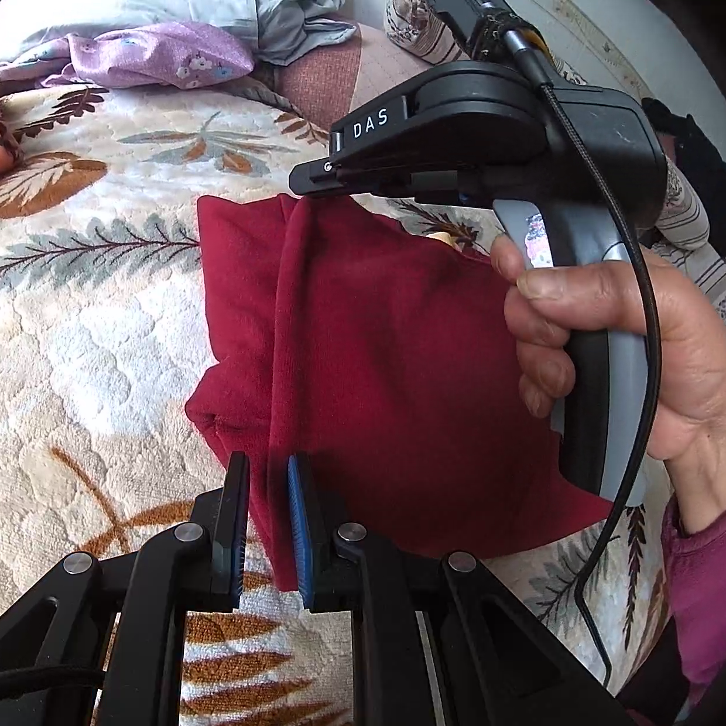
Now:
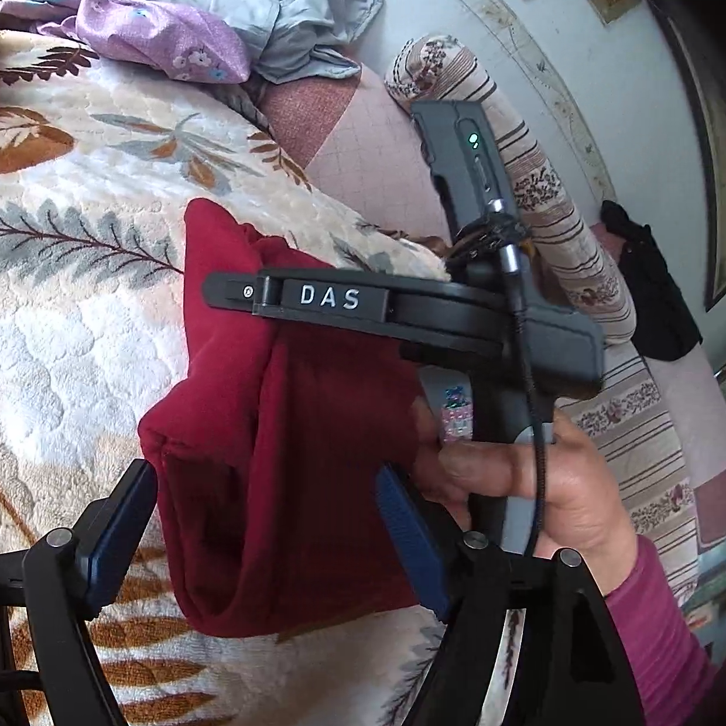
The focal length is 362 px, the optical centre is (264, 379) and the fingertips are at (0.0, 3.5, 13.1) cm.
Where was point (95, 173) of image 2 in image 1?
[131, 186]
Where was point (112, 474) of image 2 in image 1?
[181, 436]
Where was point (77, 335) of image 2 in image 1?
[138, 321]
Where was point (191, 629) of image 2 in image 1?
[264, 583]
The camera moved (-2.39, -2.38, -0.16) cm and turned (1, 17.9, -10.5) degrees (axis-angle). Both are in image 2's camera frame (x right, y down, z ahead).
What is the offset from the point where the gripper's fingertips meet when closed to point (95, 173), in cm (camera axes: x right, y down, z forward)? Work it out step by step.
In image 1: (131, 186)
Lens distortion: too large to triangulate
Estimated depth ~ 20.7 cm
Right of the camera ~ -12.1 cm
Down from the camera ~ -14.8 cm
Offset = (right, down, depth) - fingertips = (-12.1, -14.8, 20.7) - (0.0, 3.5, 13.1) = (-12.1, -18.3, 7.6) cm
Between the fingers? no
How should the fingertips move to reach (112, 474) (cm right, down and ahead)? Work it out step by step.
In image 1: (181, 436)
Lens distortion: too large to triangulate
Estimated depth ~ 13.9 cm
Right of the camera ~ -6.4 cm
Down from the camera ~ 4.0 cm
Offset = (right, down, depth) - fingertips = (-6.4, 4.0, 13.9) - (0.0, 3.5, 13.1) = (-6.4, 0.5, 0.8) cm
Between the fingers? no
